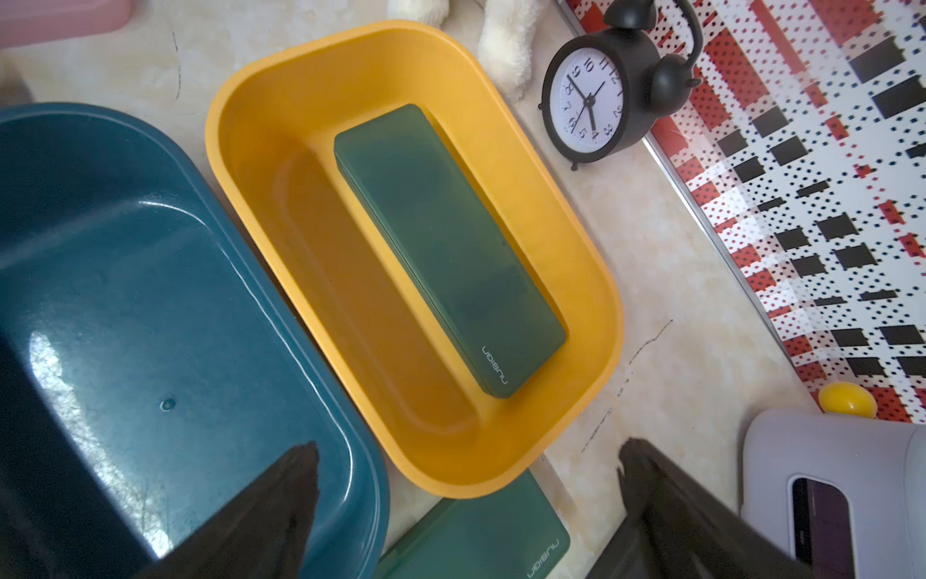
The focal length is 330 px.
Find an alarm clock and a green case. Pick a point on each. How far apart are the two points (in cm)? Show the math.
Alarm clock: pixel (612, 87), depth ~ 24.4 cm
Green case: pixel (400, 170), depth ~ 22.4 cm
Difference across the image ~ 16.8 cm
Depth difference = 24.4 - 22.4 = 2.0 cm
Distance = sqrt(difference across the image**2 + depth difference**2) = sqrt(16.8**2 + 2.0**2) = 16.9 cm
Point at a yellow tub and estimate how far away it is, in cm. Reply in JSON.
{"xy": [461, 439], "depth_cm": 20.9}
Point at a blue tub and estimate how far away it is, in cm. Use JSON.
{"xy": [181, 379], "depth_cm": 18.5}
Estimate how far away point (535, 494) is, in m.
0.210
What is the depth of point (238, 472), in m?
0.184
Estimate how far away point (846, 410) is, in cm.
27.0
